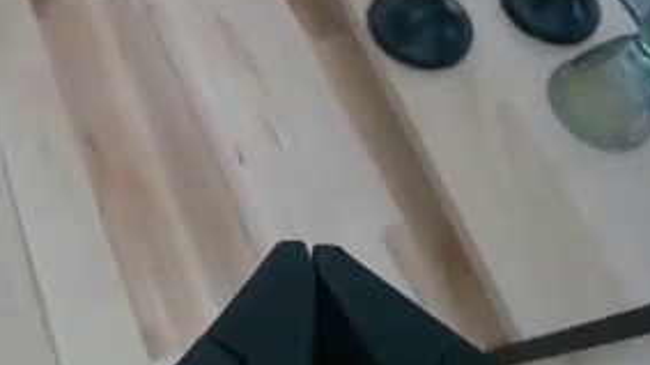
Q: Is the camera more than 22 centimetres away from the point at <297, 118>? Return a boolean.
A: true
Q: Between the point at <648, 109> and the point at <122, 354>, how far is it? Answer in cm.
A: 33.8 centimetres
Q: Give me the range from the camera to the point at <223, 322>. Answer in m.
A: 0.077 metres
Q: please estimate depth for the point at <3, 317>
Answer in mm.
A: 387 millimetres
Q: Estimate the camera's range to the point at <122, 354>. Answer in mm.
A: 393 millimetres
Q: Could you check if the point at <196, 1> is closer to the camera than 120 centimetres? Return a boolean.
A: true
